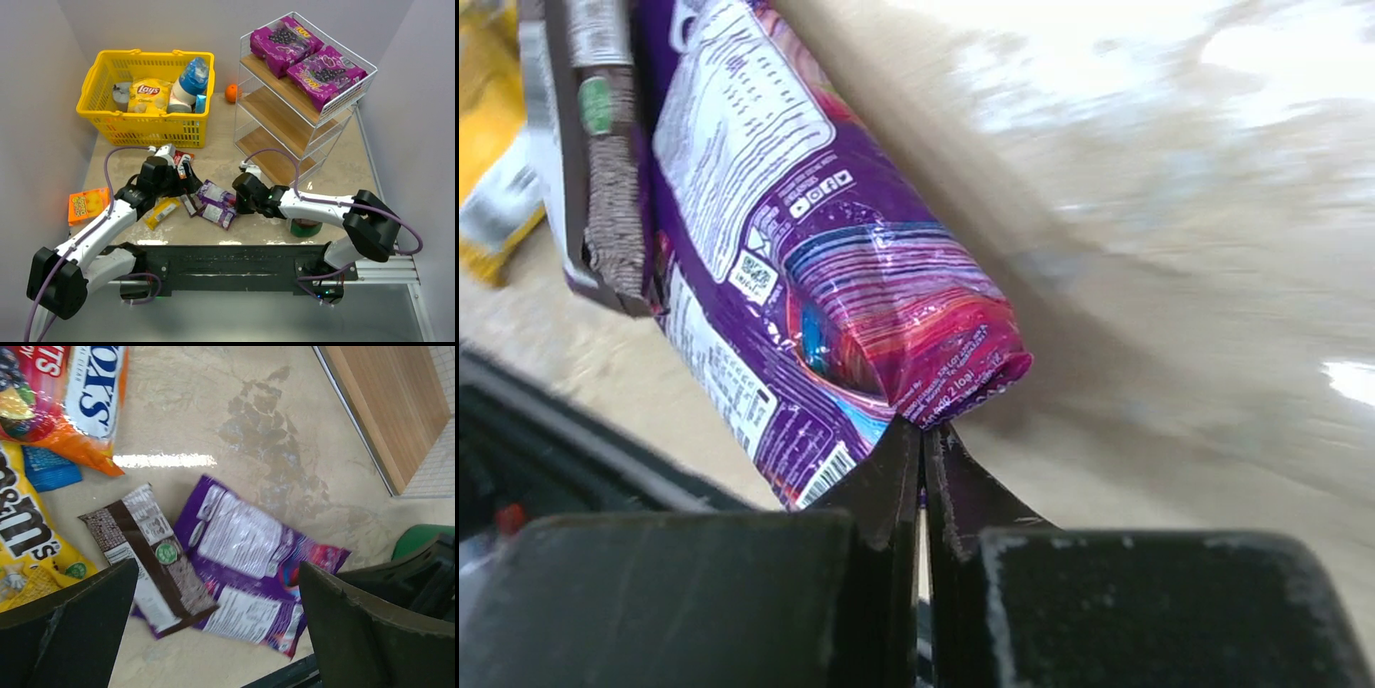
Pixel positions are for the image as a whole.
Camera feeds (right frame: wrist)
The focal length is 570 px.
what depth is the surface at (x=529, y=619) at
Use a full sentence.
The range from the camera to the surface at (x=529, y=619) is 3 centimetres.
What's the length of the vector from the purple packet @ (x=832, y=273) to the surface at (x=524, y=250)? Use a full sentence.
A straight line from the purple packet @ (x=832, y=273) to the surface at (x=524, y=250) would be 22 centimetres long.
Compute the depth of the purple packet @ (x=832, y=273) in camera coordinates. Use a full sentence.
Measured from the camera, the purple packet @ (x=832, y=273) is 13 centimetres away.
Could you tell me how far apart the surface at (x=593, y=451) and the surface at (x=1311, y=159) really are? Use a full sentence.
The segment joining the surface at (x=593, y=451) and the surface at (x=1311, y=159) has a length of 33 centimetres.
